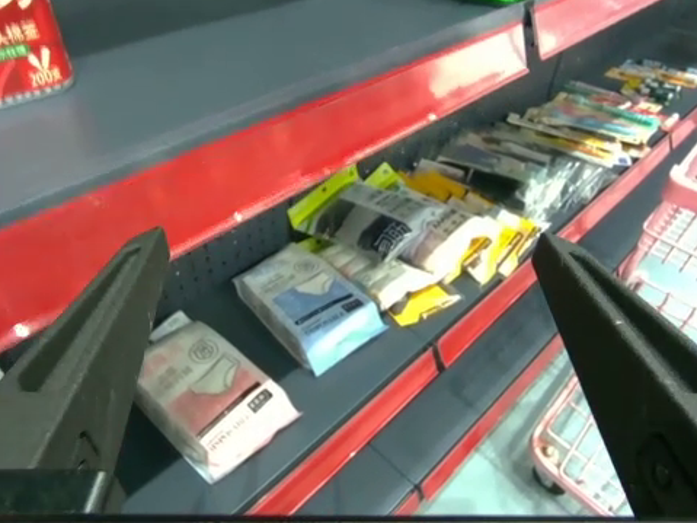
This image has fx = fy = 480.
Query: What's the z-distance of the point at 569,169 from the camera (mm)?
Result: Approx. 893 millimeters
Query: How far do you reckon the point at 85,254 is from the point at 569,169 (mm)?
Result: Approx. 878 millimeters
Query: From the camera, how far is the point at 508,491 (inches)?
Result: Approx. 39.6 inches
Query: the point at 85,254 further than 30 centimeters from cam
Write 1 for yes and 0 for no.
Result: 0
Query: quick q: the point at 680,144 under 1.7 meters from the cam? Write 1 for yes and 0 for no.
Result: 1
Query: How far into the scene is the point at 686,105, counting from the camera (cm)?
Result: Approx. 122.2 centimeters
